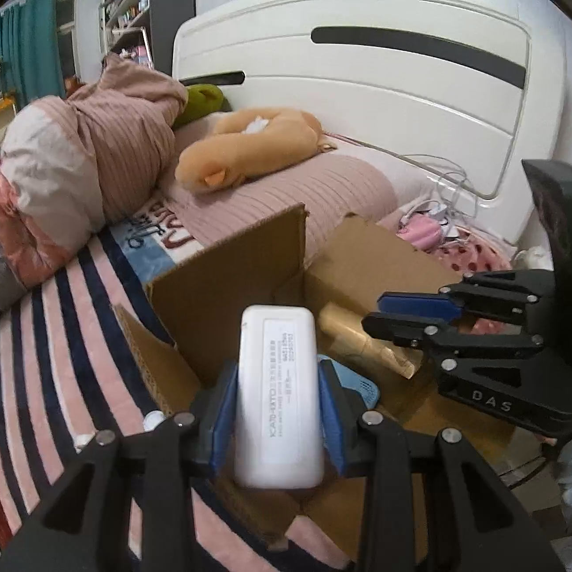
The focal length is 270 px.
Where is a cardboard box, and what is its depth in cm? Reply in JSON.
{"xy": [199, 300], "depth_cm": 18.1}
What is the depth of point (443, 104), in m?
0.36
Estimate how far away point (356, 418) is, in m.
0.08
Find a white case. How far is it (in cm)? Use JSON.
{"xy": [277, 423], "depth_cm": 9.3}
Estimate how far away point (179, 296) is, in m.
0.17
